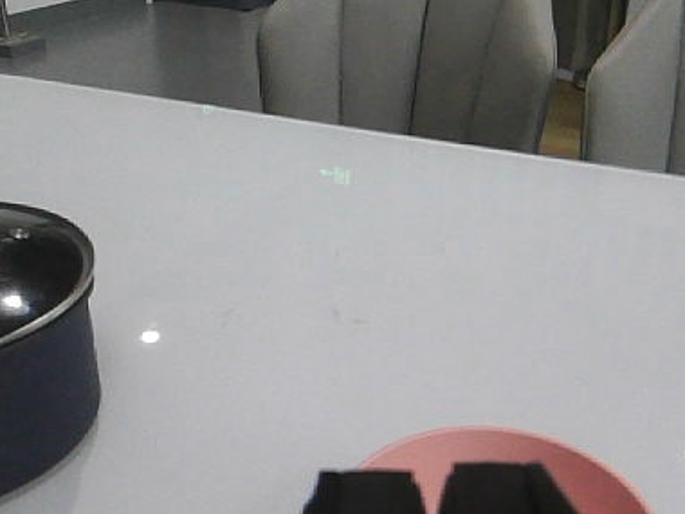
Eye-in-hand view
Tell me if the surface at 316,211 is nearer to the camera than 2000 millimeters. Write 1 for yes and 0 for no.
1

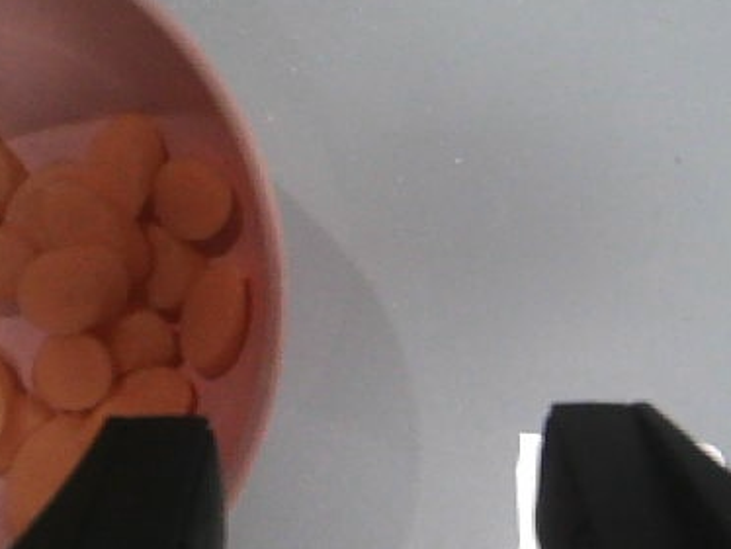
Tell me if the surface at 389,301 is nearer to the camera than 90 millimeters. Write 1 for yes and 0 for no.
0

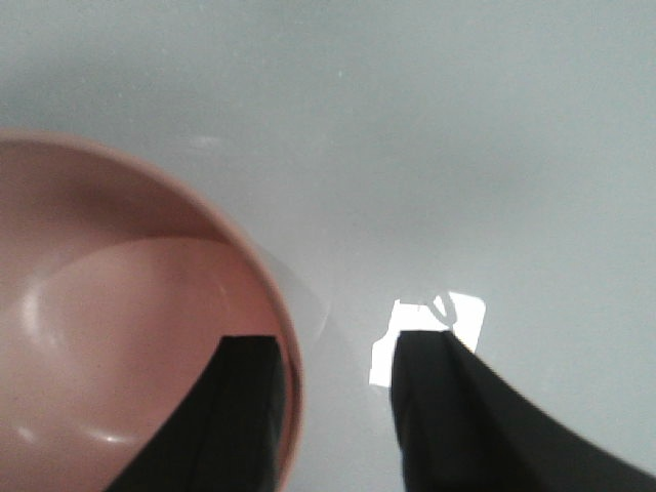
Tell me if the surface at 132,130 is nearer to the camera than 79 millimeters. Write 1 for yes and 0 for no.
0

